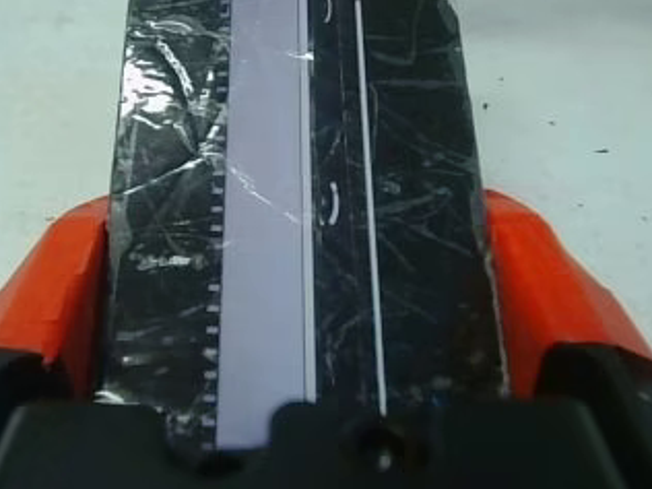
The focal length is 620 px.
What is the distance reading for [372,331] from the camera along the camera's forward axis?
9.9cm

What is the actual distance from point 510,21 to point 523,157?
0.068m

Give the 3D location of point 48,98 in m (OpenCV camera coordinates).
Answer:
(-0.073, -0.038, 0.161)

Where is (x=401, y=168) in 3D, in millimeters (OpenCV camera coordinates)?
(13, -14, 112)

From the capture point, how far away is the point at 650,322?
140mm

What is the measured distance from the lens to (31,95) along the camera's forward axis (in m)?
0.161

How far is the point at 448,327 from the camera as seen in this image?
0.100 metres

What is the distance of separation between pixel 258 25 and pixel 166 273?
0.056m

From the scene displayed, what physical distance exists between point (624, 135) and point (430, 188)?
0.100m

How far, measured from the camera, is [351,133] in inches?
4.53

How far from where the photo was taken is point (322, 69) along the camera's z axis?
4.77 inches

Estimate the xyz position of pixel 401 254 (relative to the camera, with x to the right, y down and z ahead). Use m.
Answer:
(0.013, 0.002, 0.105)

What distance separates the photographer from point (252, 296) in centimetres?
10.0

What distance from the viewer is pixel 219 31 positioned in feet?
0.407

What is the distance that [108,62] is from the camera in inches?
6.85
